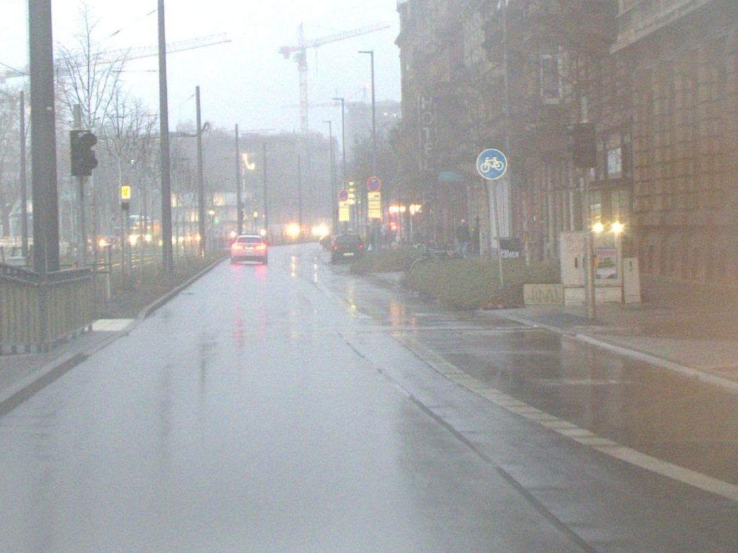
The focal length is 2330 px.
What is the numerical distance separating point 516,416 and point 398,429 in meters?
2.35

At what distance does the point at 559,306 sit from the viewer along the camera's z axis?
148 feet

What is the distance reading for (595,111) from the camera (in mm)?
45858

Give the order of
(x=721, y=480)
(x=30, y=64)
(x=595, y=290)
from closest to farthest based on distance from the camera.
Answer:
(x=721, y=480) → (x=30, y=64) → (x=595, y=290)

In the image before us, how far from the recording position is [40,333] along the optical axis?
2583 cm

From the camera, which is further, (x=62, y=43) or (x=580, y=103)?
(x=580, y=103)

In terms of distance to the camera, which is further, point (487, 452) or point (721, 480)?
point (487, 452)

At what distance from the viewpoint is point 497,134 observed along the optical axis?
46.1 metres

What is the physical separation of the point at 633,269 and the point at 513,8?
5.67 metres

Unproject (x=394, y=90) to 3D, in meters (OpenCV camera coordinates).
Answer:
(0.49, -3.66, 46.10)

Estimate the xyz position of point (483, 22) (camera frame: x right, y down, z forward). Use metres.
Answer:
(2.24, -4.96, 45.85)

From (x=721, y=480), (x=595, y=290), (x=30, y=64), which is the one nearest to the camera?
(x=721, y=480)

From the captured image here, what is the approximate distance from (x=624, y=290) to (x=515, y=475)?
14.0ft

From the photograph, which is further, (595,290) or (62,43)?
(595,290)

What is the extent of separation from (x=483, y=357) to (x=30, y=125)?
1560cm

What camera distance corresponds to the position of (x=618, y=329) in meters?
45.6

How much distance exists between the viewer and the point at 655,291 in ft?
149

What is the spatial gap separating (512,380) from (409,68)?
649 centimetres

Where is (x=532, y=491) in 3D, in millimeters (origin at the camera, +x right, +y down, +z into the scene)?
(3239, 4233, 46232)

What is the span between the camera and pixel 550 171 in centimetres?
4597

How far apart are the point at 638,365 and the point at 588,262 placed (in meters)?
2.24

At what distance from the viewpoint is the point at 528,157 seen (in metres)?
45.8

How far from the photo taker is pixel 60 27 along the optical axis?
32.6m
